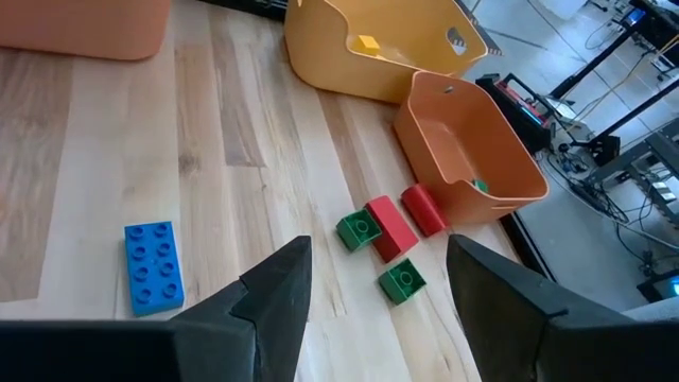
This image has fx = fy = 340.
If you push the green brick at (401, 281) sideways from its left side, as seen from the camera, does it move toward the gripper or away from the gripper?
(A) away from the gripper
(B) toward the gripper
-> A
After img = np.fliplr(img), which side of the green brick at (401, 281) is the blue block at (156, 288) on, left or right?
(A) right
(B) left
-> A
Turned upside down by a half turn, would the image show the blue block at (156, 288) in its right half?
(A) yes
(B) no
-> A
